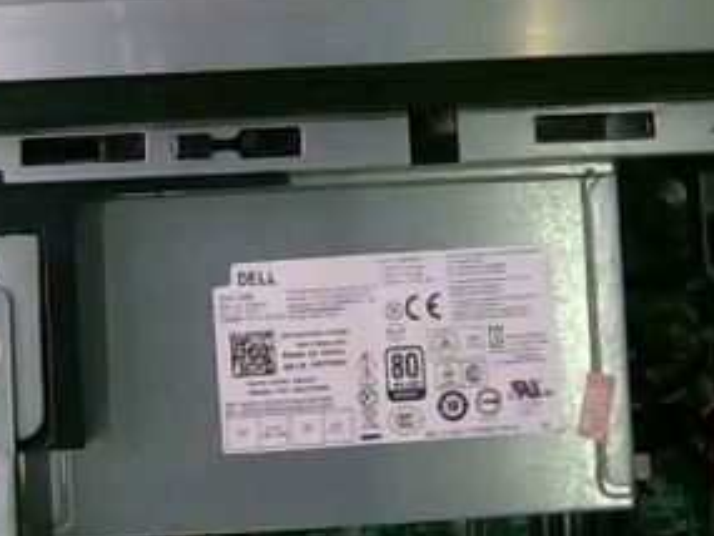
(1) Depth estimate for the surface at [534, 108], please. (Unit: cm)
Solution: 22.3 centimetres.
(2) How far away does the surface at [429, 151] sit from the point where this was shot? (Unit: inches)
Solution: 8.6 inches.
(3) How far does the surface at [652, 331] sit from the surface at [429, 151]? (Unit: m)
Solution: 0.200 metres.
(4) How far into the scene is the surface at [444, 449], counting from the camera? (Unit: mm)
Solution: 229 millimetres.
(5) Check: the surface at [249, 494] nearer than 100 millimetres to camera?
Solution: No.
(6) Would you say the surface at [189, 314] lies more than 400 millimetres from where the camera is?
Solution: No.
